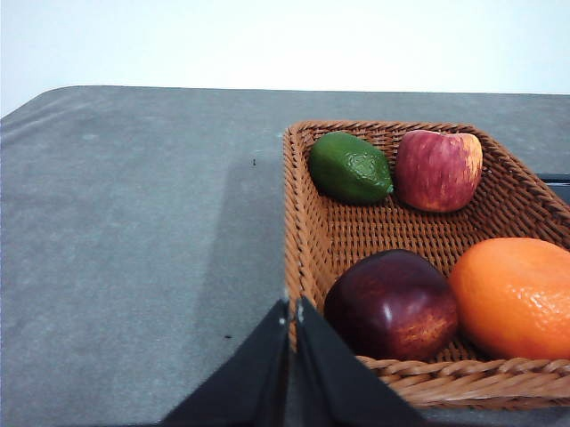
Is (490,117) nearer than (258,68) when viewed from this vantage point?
Yes

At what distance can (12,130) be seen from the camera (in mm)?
524

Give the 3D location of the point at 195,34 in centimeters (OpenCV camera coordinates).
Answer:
(-16.1, -28.6, 65.0)

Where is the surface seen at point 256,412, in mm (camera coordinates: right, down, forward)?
(-7, 35, 71)

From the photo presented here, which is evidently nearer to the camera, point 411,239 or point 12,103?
point 411,239

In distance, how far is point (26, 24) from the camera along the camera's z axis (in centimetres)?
63.3

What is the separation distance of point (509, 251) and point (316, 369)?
0.182 m

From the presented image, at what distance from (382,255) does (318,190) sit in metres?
0.169

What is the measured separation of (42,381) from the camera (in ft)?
0.748

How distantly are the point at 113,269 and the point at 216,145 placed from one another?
23.8 cm

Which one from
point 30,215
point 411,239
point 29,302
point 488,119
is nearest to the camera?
point 29,302

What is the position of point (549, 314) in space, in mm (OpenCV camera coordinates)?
(121, 49, 196)

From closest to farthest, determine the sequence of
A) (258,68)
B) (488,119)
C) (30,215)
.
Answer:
(30,215)
(488,119)
(258,68)

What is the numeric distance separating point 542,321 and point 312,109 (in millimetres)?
488

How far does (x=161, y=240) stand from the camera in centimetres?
33.9

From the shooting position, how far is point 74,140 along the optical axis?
19.66 inches

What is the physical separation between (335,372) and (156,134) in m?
0.500

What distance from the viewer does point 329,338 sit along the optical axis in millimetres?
98

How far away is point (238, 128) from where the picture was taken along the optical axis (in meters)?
0.554

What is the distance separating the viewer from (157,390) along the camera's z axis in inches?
8.87

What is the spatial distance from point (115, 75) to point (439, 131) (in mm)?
546

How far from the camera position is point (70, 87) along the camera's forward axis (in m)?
0.684
